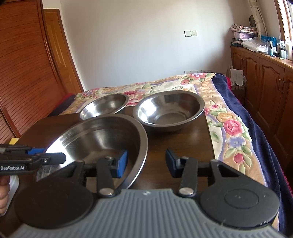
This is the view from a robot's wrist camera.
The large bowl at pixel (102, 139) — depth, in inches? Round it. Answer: Close to 8 in.
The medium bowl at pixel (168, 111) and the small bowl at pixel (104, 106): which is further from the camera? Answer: My answer is the small bowl.
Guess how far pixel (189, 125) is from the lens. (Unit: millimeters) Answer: 241 mm, roughly.
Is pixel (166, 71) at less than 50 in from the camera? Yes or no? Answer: no
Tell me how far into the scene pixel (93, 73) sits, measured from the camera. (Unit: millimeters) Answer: It's 2082 mm away.
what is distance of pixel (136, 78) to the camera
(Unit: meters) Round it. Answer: Somewhere near 2.03 m.
